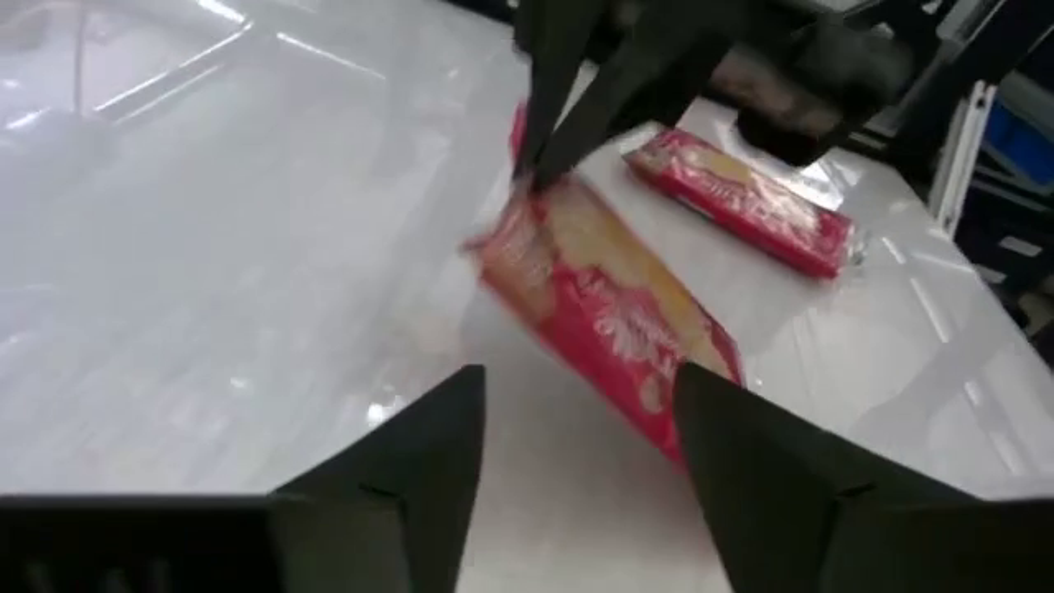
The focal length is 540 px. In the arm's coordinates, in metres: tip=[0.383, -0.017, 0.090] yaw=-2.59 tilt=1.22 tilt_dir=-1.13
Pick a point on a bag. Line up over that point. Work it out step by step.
Bag: at (608, 313)
Spot straight below the gripper: (472, 581)
Error right in the picture: about 0.018 m
Error up in the picture: about 0.049 m
Picture right, in the arm's axes = (cos(yaw), sin(yaw)) = (cos(-2.59), sin(-2.59)) = (-0.852, -0.524)
Picture up, in the arm's axes = (-sin(yaw), cos(yaw)) = (0.524, -0.852)
Move = error right * picture right + error up * picture up = 0.018 * (-0.852, -0.524) + 0.049 * (0.524, -0.852) = (0.010, -0.051) m
Goal = tip + move = (0.383, -0.017) + (0.010, -0.051) = (0.393, -0.068) m
Distance to move = sqrt(0.010^2 + (-0.051)^2) = 0.052 m
Lined up before moving (within 0.02 m)? 0.052 >= 0.02, so no
